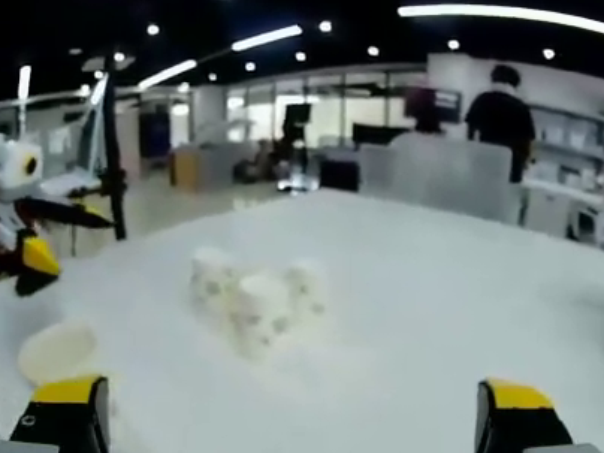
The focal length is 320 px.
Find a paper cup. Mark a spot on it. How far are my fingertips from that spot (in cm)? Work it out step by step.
Where the fingertips would meet: at (315, 373), depth ≈ 12.8 cm
Paper cup: at (262, 295), depth ≈ 30.8 cm
Ahead = object depth - fingertip depth = 30.8 - 12.8 = 18.0 cm
Right of the fingertips ≈ -3.8 cm
Down from the fingertips ≈ -0.5 cm
Straight-line distance = sqrt(ahead^2 + right^2 + down^2) = sqrt(18.0^2 + (-3.8)^2 + (-0.5)^2) = 18.4 cm
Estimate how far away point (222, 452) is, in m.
0.212
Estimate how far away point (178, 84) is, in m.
5.170
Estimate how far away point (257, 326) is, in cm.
31.3
